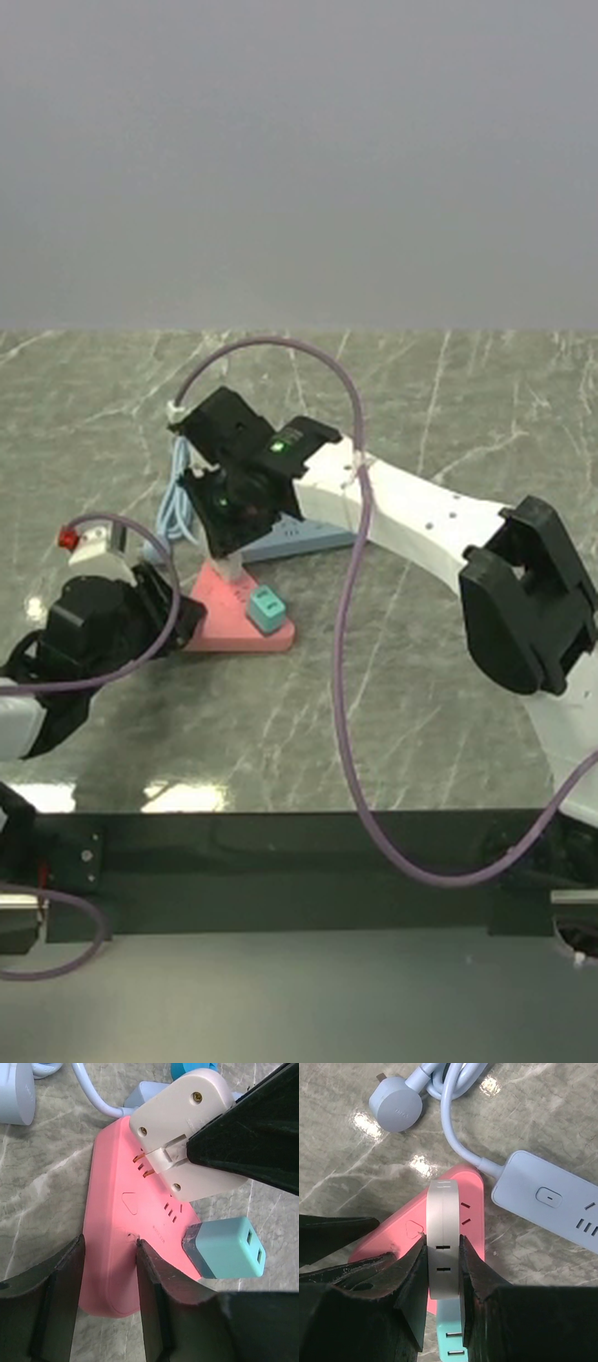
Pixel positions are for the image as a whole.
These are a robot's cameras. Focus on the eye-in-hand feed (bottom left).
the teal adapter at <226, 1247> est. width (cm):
5.3
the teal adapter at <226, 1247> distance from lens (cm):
16.0
